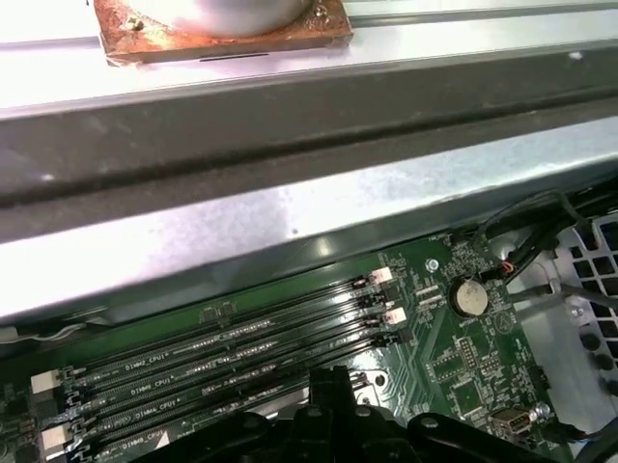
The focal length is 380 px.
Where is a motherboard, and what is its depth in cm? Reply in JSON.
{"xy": [426, 333], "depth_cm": 20.5}
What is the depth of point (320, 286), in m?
0.194
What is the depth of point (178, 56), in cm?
22.7
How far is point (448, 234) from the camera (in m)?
0.224
